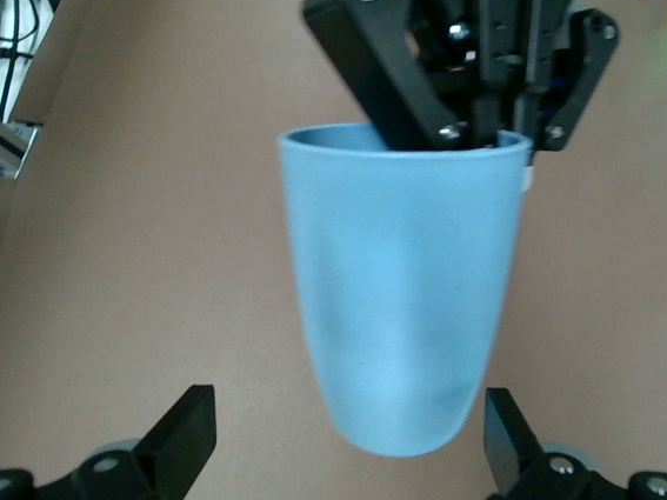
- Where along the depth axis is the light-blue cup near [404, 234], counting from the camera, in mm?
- That's 145 mm.
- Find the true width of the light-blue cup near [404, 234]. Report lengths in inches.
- Looks like 3.0 in.
